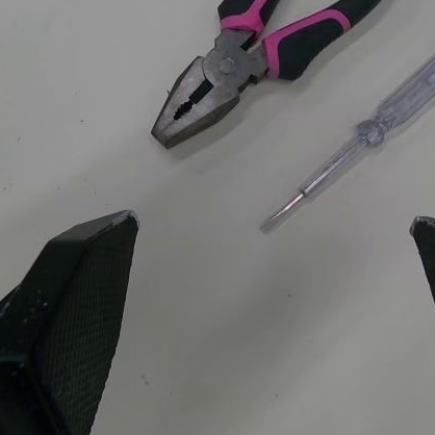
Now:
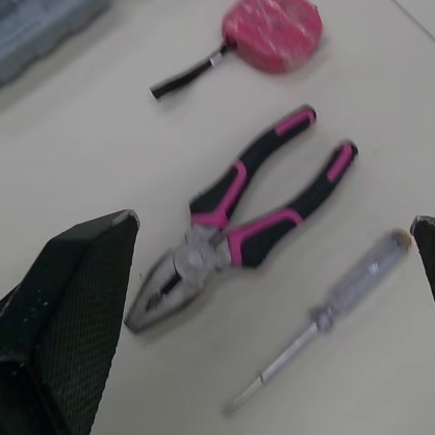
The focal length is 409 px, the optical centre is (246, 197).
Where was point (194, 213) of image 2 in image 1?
[223, 18]
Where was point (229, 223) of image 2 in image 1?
[265, 27]
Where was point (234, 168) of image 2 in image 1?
out of view
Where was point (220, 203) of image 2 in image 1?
[253, 5]
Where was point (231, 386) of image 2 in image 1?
[270, 202]
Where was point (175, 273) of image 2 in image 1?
[205, 81]
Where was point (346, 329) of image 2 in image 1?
[399, 145]
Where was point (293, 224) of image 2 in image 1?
[340, 29]
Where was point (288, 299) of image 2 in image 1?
[334, 112]
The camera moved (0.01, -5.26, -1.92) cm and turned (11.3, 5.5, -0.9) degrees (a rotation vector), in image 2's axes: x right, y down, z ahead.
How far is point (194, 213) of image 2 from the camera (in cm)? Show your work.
Same point in image 1: (223, 18)
Lens distortion: small
Corrected for the turn = (223, 18) rotated by (-11.3, -5.5, 0.9) degrees = (188, 106)
Disparity in y = 106 − 213 = -107 px
Pixels from centre = 106 − 197 = -91 px
Depth = (focal length × move down − pixels from centre × move ahead) / disparity = (409 × (-5.26) − (-91) × (-1.92)) / (-107) = (-2151.34 − 174.72) / (-107) = -2326.06 / (-107) = 21.7 cm
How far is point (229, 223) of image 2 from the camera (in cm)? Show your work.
Same point in image 1: (265, 27)
Lens distortion: small
Corrected for the turn = (265, 27) rotated by (-11.3, -5.5, 0.9) degrees = (228, 116)
Disparity in y = 116 − 223 = -107 px
Pixels from centre = 116 − 197 = -81 px
Depth = (focal length × move down − pixels from centre × move ahead) / disparity = (409 × (-5.26) − (-81) × (-1.92)) / (-107) = (-2151.34 − 155.52) / (-107) = -2306.86 / (-107) = 21.6 cm
